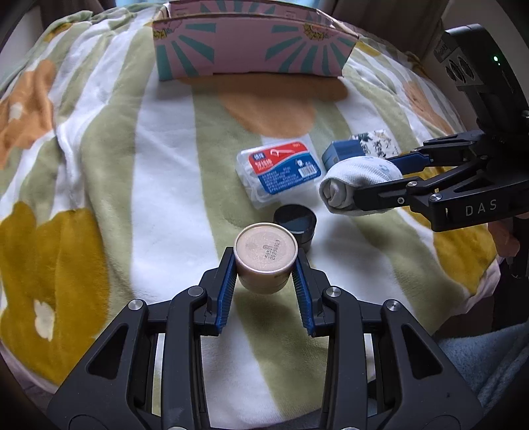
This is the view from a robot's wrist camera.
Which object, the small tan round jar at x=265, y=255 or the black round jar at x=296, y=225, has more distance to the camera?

the black round jar

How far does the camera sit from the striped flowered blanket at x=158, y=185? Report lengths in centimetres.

~16.0 centimetres

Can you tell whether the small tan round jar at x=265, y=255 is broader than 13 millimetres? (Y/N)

Y

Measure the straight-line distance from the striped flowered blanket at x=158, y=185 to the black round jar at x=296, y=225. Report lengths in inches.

~4.7 inches

